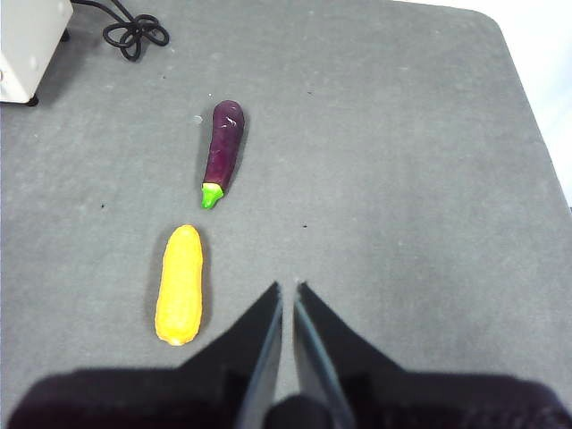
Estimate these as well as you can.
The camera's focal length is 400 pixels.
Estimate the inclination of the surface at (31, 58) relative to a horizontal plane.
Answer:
90°
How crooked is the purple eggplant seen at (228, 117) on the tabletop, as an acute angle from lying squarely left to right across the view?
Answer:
88°
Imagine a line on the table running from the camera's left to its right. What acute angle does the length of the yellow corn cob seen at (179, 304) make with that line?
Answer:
88°
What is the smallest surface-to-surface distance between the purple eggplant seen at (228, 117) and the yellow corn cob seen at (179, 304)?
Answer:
4.5 cm
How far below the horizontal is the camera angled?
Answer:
59°
